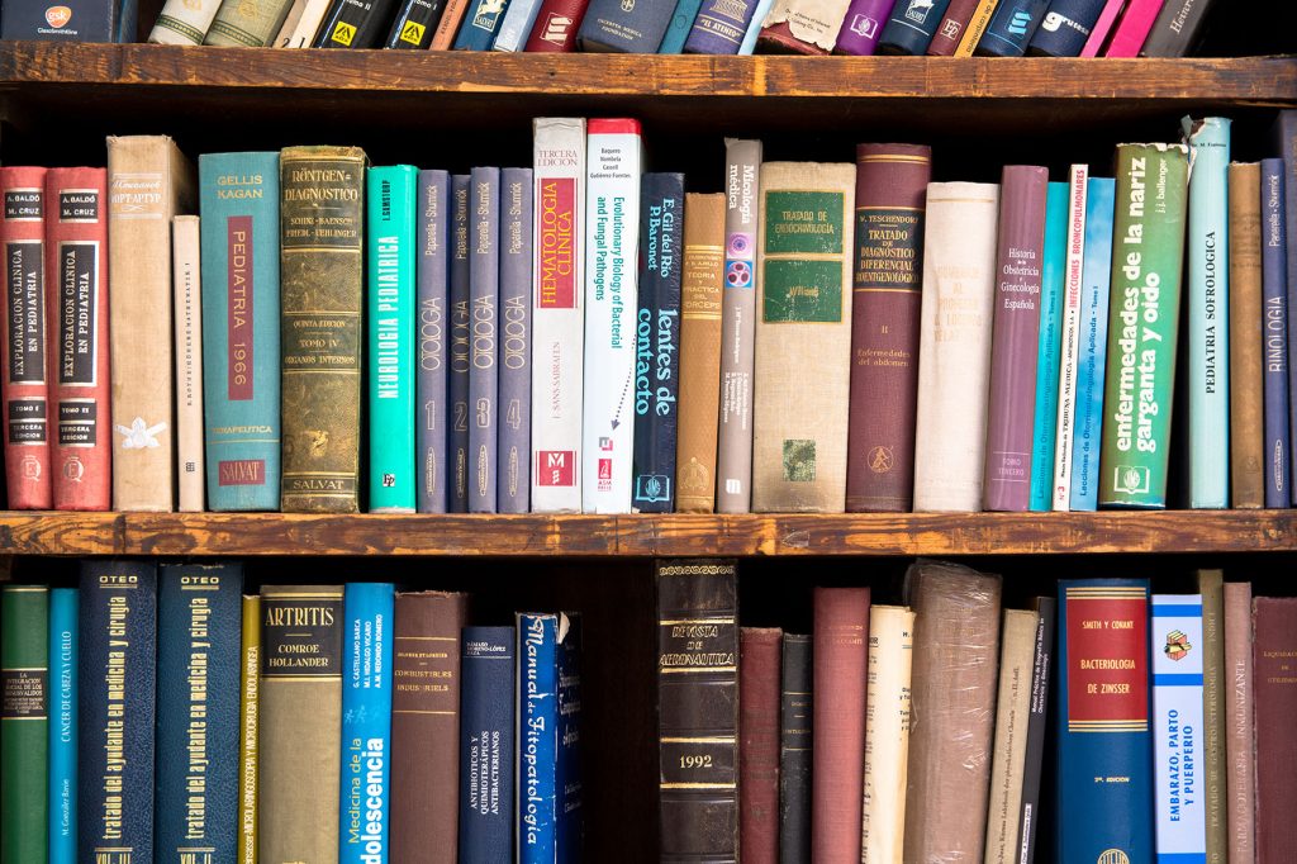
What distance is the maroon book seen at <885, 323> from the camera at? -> 1.27 m.
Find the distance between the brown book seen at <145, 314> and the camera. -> 1.25 m.
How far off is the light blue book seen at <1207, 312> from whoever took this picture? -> 1.25 m.
